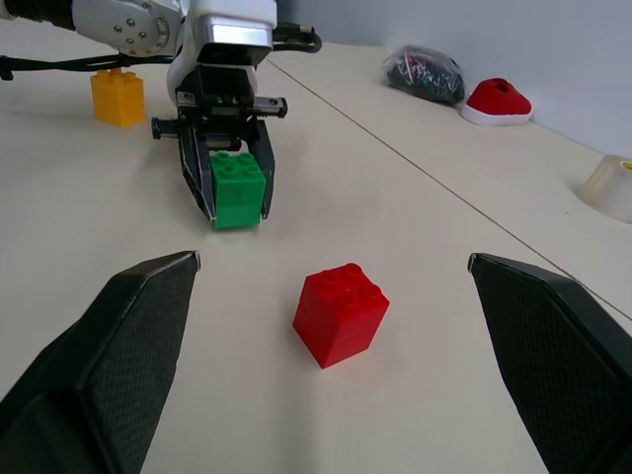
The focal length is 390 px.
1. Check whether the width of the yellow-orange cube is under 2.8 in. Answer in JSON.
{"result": true}
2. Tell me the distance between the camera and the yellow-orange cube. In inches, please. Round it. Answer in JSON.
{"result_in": 13}
